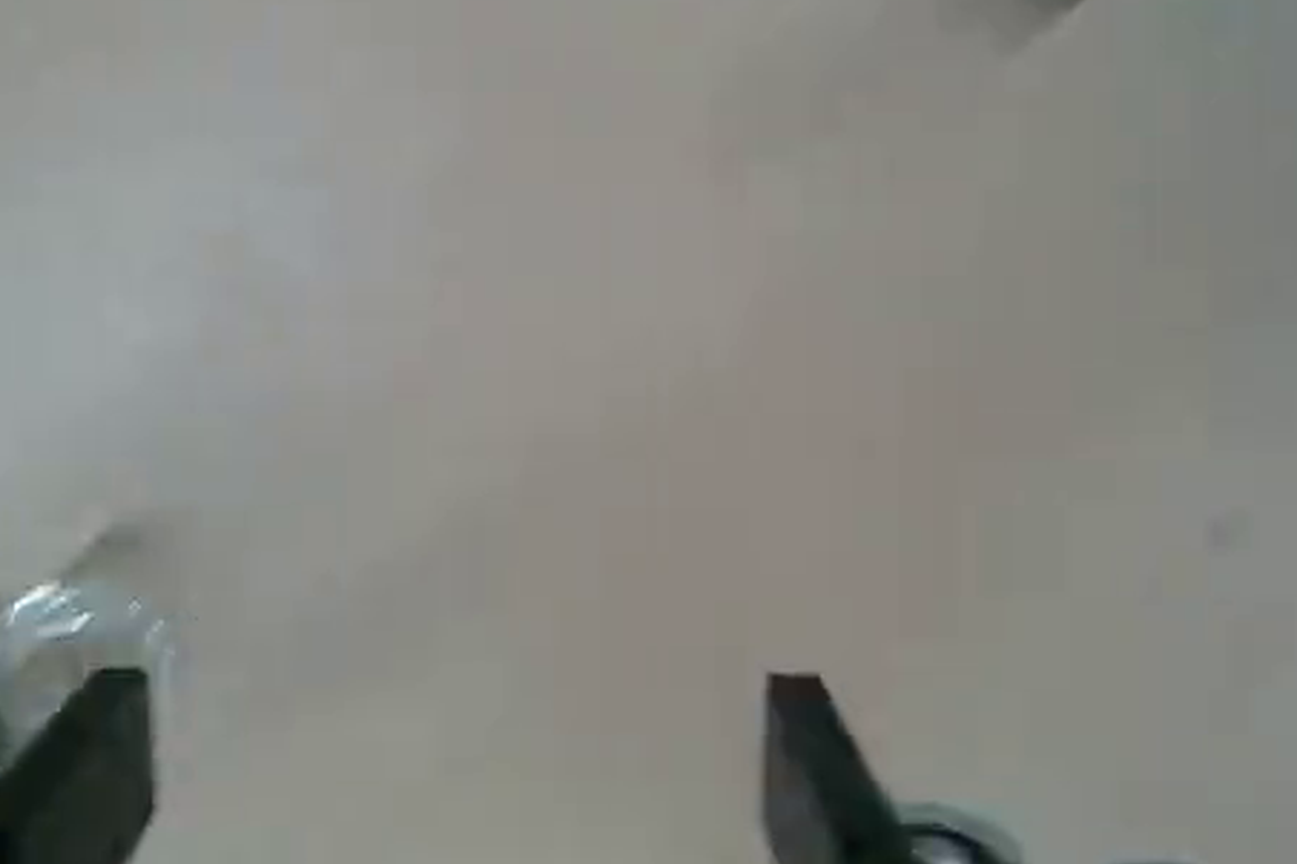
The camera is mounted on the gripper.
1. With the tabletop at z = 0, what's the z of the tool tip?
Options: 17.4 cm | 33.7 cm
33.7 cm
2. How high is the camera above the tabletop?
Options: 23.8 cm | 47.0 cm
47.0 cm
